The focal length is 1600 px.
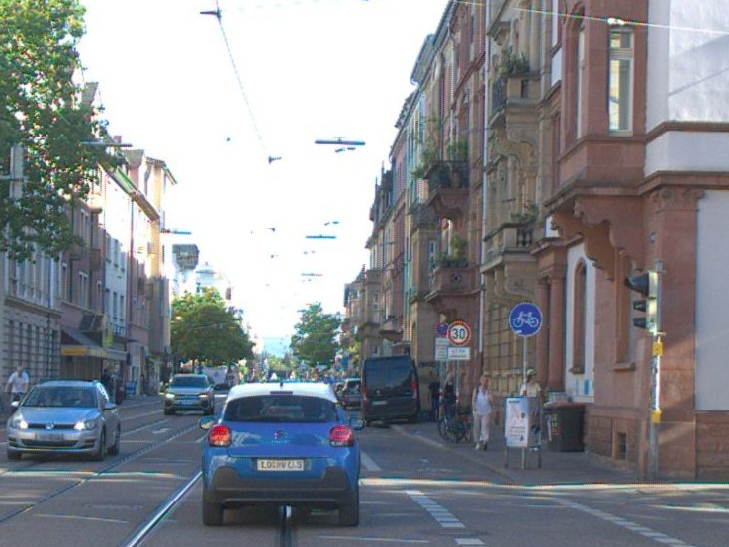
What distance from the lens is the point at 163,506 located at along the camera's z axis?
19.1 metres

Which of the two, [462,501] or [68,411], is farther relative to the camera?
[68,411]

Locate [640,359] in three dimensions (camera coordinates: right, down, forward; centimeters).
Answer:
(493, 147, 2861)

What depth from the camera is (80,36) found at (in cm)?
5866

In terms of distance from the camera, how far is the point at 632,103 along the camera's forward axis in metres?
28.8

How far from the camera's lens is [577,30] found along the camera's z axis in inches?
1217

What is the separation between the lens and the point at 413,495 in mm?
21699

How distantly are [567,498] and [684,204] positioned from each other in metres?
6.38

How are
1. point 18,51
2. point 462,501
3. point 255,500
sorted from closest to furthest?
point 255,500 → point 462,501 → point 18,51

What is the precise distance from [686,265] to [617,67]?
5.60 metres

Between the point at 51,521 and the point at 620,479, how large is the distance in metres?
12.0

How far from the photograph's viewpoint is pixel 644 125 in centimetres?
2858

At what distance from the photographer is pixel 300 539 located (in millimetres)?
15503

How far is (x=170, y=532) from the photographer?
15960 millimetres

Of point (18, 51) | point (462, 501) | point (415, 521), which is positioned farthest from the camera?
point (18, 51)

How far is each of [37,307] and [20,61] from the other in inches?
571

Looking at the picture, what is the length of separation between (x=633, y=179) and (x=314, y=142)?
25.0 metres

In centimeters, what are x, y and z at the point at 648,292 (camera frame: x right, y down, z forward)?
(452, 29, 2562)

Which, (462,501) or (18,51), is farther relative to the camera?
(18,51)

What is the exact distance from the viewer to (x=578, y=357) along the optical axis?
37.8 meters

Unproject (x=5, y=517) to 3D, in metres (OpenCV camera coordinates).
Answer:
(-3.95, 2.56, 17.34)

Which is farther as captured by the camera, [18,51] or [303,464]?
[18,51]

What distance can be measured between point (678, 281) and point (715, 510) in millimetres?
6592
